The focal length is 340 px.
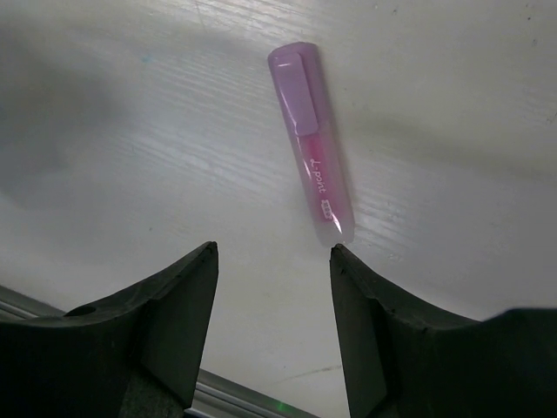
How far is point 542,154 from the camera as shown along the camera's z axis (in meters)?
0.174

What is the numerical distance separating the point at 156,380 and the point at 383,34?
0.561 ft

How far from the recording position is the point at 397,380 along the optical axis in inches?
2.37

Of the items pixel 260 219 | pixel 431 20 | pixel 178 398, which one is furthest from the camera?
pixel 260 219

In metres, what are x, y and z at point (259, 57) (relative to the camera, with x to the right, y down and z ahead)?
(-0.014, -0.081, 0.184)

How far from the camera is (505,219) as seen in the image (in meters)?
0.193

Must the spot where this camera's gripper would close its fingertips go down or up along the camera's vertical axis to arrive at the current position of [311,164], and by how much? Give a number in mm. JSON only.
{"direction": "up", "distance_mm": 43}

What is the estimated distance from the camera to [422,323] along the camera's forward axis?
6.5 centimetres

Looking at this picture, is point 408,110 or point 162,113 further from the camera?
point 162,113

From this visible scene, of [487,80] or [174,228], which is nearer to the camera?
[487,80]

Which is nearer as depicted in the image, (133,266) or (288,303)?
(288,303)

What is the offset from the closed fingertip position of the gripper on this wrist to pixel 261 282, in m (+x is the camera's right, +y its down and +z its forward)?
(-0.013, 0.038, 0.106)

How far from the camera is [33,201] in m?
0.271

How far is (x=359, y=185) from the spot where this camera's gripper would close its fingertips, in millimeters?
80

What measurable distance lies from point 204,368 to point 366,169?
0.245 meters

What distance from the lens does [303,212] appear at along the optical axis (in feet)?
0.724

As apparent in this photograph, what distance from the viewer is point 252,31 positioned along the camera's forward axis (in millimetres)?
179

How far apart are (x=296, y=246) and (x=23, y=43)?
216mm

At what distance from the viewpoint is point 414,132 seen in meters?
0.183

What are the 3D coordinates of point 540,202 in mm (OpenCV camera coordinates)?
(139, -2, 185)

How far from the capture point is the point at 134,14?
18.8 cm

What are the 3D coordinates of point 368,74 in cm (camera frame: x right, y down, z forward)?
(4.2, -6.8, 17.5)

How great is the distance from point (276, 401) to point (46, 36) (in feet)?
1.106

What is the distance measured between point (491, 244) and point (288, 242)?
0.124m

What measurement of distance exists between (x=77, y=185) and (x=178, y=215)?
0.083m

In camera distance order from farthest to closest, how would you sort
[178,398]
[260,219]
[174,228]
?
[174,228]
[260,219]
[178,398]

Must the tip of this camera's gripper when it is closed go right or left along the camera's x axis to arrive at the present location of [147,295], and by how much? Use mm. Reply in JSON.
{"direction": "left", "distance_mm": 30}
